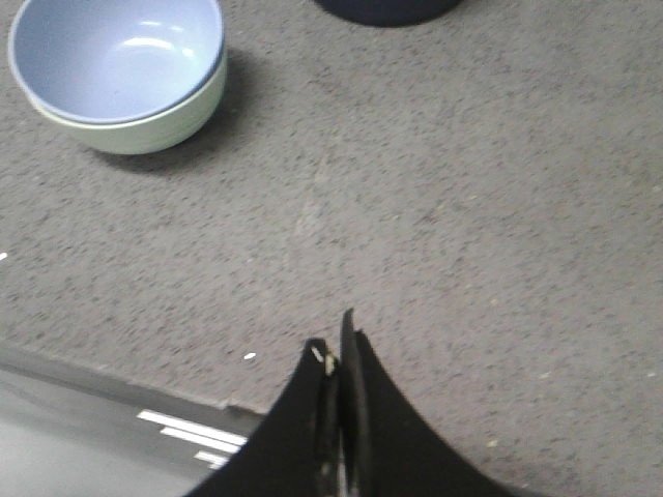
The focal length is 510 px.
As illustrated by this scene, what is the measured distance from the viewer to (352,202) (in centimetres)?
34.5

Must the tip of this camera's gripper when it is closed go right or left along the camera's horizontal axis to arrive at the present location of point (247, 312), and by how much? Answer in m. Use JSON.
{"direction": "left", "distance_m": 0.052}

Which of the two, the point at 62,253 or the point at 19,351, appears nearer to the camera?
the point at 19,351

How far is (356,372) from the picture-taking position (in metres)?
0.094

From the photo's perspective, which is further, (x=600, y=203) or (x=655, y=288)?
(x=600, y=203)

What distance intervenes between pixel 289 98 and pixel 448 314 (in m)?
0.208

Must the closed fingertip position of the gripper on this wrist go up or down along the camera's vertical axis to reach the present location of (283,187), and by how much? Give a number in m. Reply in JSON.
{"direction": "up", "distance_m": 0.066}

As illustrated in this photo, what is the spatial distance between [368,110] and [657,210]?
0.682 ft

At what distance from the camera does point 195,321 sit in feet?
0.996

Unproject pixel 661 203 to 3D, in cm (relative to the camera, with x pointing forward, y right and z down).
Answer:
(33.9, 22.0, -2.2)

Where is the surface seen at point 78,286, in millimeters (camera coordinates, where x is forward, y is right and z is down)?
(318, -155, 31)

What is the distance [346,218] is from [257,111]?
4.75 inches

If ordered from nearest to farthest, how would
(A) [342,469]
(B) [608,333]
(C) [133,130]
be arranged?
1. (A) [342,469]
2. (B) [608,333]
3. (C) [133,130]

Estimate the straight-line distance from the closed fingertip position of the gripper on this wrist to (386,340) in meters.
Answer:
0.183

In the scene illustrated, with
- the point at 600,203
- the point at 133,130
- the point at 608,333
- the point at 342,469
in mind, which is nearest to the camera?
the point at 342,469

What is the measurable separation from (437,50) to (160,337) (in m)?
0.310

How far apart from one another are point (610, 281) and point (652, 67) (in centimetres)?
20.6

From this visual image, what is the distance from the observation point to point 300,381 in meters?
0.091

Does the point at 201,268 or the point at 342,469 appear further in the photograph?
the point at 201,268

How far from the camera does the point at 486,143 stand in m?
0.370

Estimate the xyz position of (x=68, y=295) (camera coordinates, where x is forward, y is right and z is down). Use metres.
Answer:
(0.315, -0.159, 0.036)

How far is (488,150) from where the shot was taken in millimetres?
367

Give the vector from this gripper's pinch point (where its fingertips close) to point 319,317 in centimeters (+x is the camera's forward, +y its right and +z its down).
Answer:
(18.6, -0.8, 1.6)

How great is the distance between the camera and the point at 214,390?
0.925ft

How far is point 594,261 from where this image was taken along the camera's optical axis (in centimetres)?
31.8

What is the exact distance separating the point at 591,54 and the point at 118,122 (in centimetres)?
36.4

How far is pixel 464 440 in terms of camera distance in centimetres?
26.5
